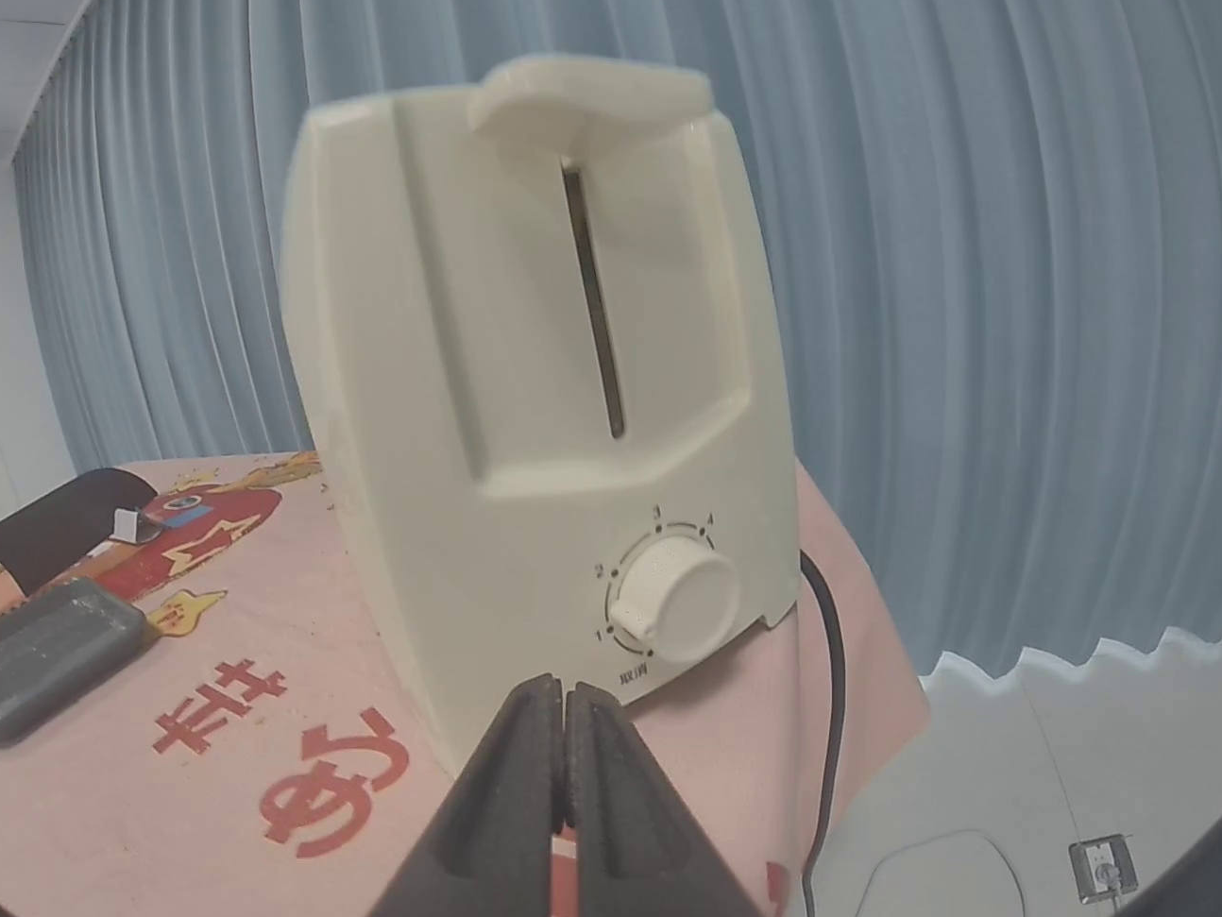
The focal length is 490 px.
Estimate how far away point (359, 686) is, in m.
0.151
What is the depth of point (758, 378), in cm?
12.9
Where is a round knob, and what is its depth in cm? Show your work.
Pixel: (678, 588)
Endpoints: (648, 646), (712, 550)
Span in the image = √((712 − 648)² + (646 − 550)²) = 115 px
Physical span ≈ 2.7 cm
Distance = focal length × physical span / span in the image = 490 × 2.7 / 115 = 11.5 cm
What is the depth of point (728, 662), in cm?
13.9
